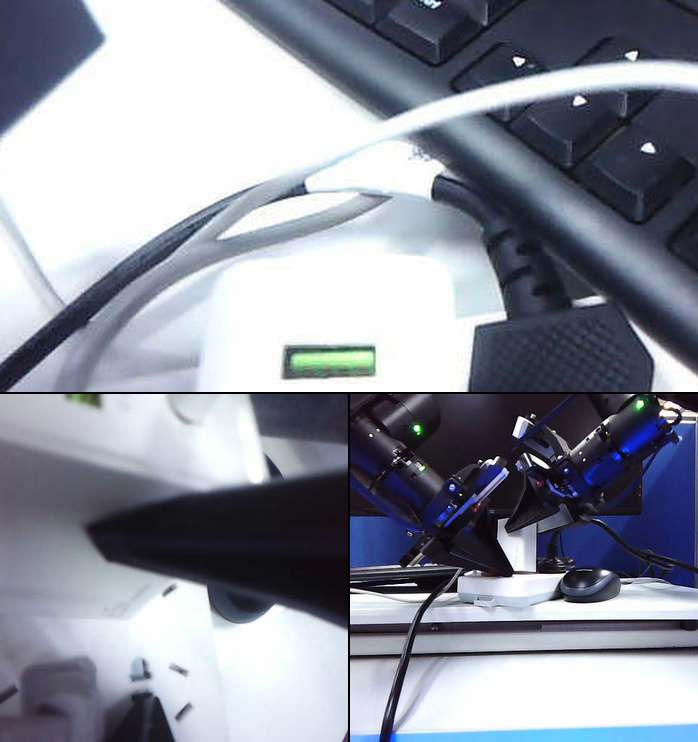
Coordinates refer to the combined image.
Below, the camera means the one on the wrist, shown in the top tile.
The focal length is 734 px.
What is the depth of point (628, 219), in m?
0.156
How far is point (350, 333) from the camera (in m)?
0.094
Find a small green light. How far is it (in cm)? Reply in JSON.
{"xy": [328, 360], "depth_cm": 9.2}
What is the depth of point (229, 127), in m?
0.227
